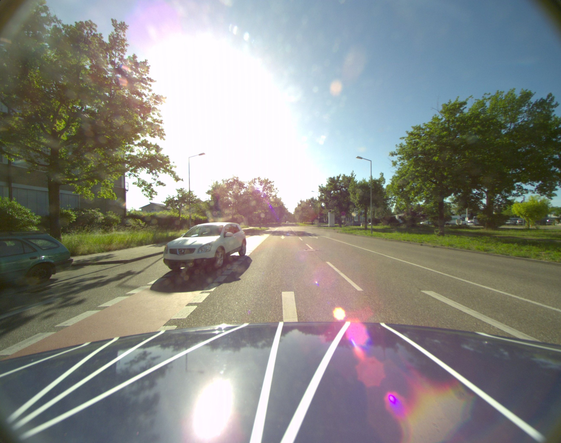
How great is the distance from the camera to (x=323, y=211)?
250 feet

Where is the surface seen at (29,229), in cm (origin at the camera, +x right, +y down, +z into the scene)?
(-1397, 34, 1091)

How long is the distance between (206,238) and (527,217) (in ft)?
125

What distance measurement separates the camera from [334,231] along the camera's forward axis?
30.5 m

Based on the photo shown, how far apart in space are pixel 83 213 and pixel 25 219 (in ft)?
25.6

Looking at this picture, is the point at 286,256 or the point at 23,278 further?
the point at 286,256

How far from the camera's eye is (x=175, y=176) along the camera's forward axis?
15.1 m

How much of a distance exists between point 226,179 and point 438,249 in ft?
139

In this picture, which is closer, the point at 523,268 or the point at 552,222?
the point at 523,268

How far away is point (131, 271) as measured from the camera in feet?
24.5

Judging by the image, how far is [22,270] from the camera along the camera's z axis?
16.7 feet

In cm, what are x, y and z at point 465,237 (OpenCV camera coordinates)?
(1465, 108, 1567)

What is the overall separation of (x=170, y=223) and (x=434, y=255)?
86.8 ft

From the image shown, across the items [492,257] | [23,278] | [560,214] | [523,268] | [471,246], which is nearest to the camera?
[23,278]

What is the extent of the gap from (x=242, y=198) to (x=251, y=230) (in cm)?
1447

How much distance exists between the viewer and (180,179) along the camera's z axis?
1564 centimetres

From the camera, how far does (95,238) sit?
37.9 feet

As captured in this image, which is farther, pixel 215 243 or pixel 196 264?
pixel 215 243

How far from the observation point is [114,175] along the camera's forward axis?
12732 mm

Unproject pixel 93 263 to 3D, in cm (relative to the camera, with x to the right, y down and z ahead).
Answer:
(-799, 168, 836)

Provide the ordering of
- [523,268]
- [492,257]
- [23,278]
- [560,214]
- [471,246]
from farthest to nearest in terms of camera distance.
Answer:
[560,214]
[471,246]
[492,257]
[523,268]
[23,278]

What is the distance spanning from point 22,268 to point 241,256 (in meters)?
6.23

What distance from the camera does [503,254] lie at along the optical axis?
8.94m
